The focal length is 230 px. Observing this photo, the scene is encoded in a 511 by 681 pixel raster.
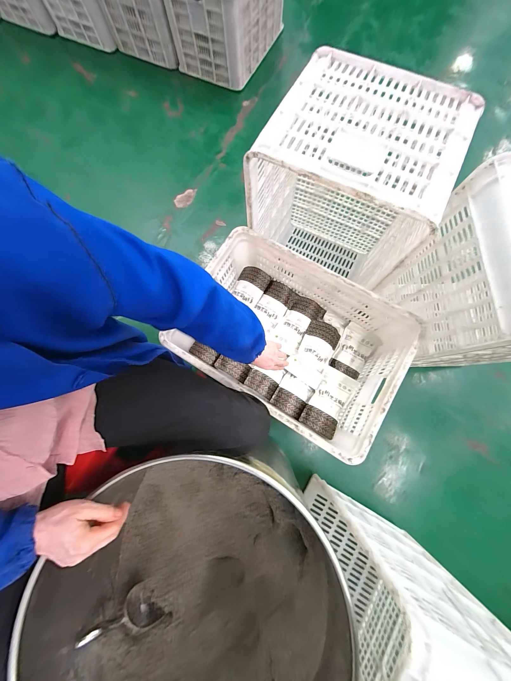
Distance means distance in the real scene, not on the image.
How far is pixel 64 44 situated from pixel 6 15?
0.45 metres

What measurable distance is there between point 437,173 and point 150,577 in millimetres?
1116

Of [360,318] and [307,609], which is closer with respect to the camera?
[307,609]

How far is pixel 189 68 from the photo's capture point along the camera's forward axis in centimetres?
133.8

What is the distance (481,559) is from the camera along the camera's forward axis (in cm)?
87.5

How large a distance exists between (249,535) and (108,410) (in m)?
0.48

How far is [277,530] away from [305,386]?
0.39m

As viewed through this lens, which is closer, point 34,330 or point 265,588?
point 34,330

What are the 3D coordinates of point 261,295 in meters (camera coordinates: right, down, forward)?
(0.023, -0.165, 0.855)

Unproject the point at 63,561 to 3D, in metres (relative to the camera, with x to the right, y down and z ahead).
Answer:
(-0.290, 0.333, 0.354)

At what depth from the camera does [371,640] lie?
0.32m

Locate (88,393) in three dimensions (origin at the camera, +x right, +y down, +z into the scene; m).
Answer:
(-0.271, 0.087, 0.381)

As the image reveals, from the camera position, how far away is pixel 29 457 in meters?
0.32

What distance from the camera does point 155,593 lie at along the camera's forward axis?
56.7cm

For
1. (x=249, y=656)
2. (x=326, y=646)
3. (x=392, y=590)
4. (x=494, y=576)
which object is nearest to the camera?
(x=392, y=590)

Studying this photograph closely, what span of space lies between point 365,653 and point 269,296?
78.9cm

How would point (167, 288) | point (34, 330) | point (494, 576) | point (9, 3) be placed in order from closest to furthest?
1. point (34, 330)
2. point (167, 288)
3. point (494, 576)
4. point (9, 3)

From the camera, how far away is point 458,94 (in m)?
0.52

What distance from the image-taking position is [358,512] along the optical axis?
0.71 meters

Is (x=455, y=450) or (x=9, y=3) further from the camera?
(x=9, y=3)

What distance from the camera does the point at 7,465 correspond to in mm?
299

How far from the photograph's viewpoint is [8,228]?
0.14 meters

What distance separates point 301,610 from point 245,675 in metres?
0.19
